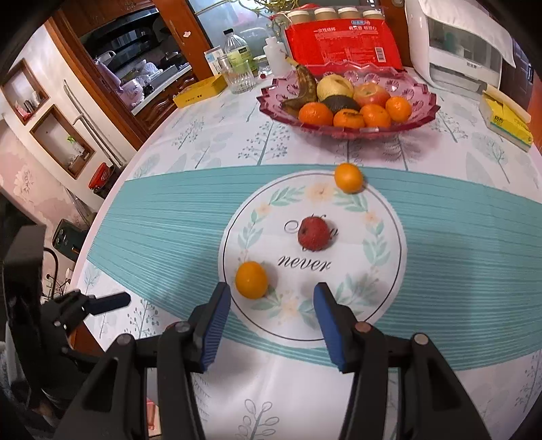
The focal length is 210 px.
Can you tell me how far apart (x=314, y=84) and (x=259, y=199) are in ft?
0.78

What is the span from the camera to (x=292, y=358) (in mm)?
162

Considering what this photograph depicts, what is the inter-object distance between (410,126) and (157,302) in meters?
0.37

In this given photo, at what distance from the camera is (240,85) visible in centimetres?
46.1

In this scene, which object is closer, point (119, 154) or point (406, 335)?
point (406, 335)

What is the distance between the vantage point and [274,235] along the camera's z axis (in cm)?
22.9

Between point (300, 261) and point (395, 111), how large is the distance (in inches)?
9.27

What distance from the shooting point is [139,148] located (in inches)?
44.19

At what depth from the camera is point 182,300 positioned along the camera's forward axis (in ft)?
0.73

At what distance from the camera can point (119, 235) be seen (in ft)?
1.09

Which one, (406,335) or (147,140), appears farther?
(147,140)

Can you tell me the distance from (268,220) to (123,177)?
49.8cm

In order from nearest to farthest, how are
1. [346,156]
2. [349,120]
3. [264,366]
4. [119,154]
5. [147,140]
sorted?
[264,366] → [349,120] → [346,156] → [147,140] → [119,154]

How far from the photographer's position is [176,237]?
275 mm

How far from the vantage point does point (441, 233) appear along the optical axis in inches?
6.65

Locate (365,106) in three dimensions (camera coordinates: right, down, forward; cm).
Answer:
(12.5, -16.9, 21.9)

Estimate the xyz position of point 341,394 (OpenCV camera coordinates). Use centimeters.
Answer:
(6.1, 14.1, 13.2)

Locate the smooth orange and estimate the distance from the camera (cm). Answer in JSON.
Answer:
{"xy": [251, 279], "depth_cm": 18.3}
